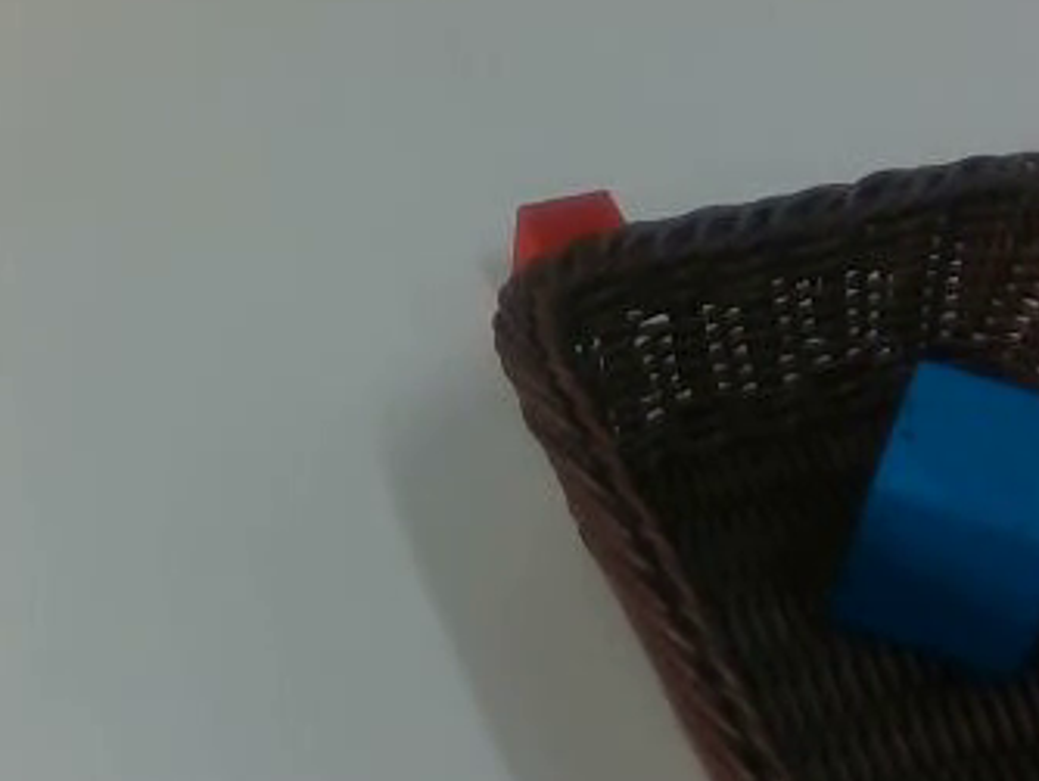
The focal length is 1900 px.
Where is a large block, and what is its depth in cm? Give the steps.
Position in the image: (969, 518)
Edges: (929, 654), (1024, 388)
Apparent span = sqrt((1024 - 929)**2 + (654 - 388)**2) = 282 px
True span ~ 7.0 cm
Depth = focal length * true span / apparent span = 1900 * 7.0 / 282 = 47.2 cm
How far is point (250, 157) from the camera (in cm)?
64.8
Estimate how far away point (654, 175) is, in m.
0.643
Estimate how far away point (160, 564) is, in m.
0.525
